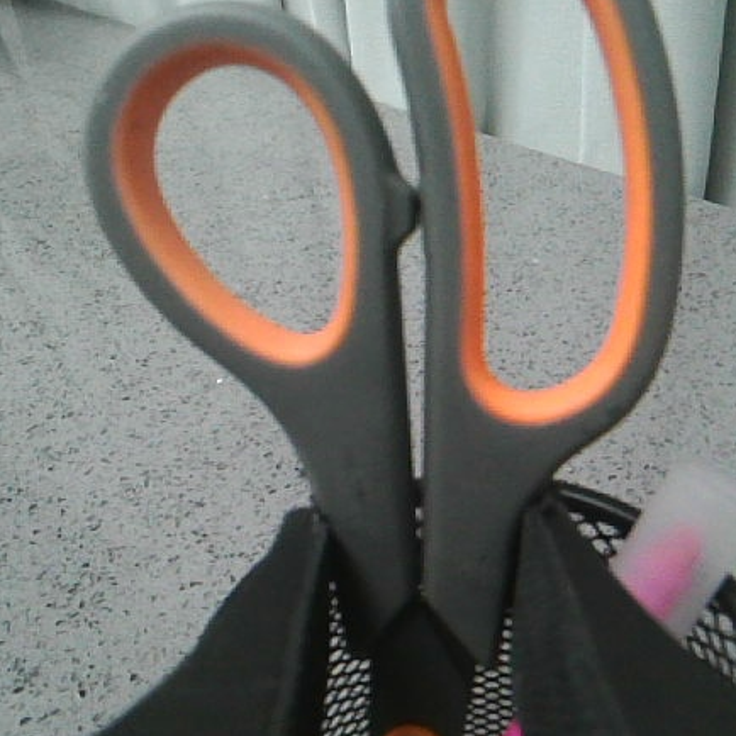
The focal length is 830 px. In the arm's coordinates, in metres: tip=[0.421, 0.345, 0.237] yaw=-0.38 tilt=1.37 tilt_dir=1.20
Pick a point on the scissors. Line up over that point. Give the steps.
Scissors: at (389, 346)
Going straight down, the gripper lands at: (432, 570)
Gap right in the image: about -0.003 m
Gap up in the image: about -0.004 m
Image right, in the arm's axes = (cos(yaw), sin(yaw)) = (cos(-0.38), sin(-0.38)) = (0.929, -0.371)
Image up, in the arm's axes = (-sin(yaw), cos(yaw)) = (0.371, 0.929)
Move = gap right * image right + gap up * image up = -0.003 * (0.929, -0.371) + (-0.004) * (0.371, 0.929) = (-0.004, -0.003) m
Goal = tip + move = (0.421, 0.345) + (-0.004, -0.003) = (0.417, 0.342) m
Distance to move = sqrt((-0.004)^2 + (-0.003)^2) = 0.005 m
Lined up already (within 0.02 m)? 0.005 < 0.02, so yes
